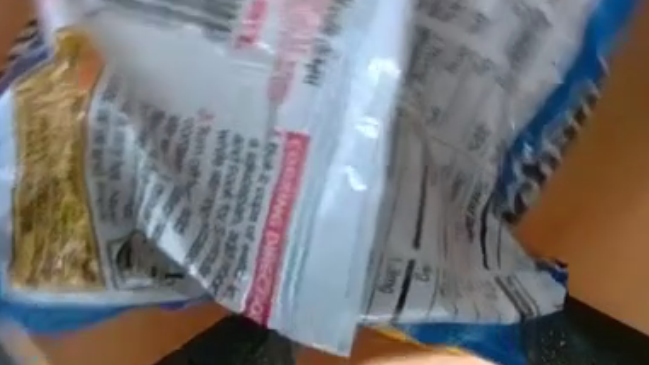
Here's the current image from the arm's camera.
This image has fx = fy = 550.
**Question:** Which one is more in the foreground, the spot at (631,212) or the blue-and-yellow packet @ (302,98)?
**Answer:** the blue-and-yellow packet @ (302,98)

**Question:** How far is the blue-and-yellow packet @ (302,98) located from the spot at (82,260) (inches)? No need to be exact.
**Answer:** 2 in

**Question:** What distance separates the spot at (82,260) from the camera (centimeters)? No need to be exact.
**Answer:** 9 cm

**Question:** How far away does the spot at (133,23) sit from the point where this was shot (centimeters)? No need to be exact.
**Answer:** 9 cm

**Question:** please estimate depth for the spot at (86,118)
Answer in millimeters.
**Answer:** 89 mm

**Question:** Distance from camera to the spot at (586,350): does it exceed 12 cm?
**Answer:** nope

